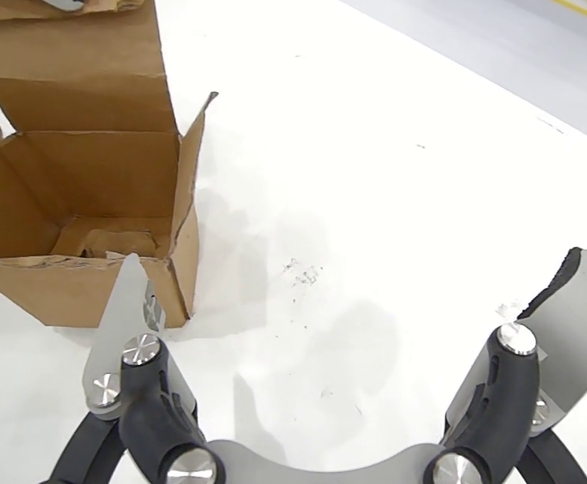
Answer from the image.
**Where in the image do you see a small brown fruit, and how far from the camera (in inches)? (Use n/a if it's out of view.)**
n/a

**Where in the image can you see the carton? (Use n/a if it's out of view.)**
(75, 175)

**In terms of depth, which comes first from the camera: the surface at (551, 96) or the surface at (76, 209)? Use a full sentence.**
Weighing the surface at (551, 96) against the surface at (76, 209) for camera distance, the nearer is the surface at (76, 209).

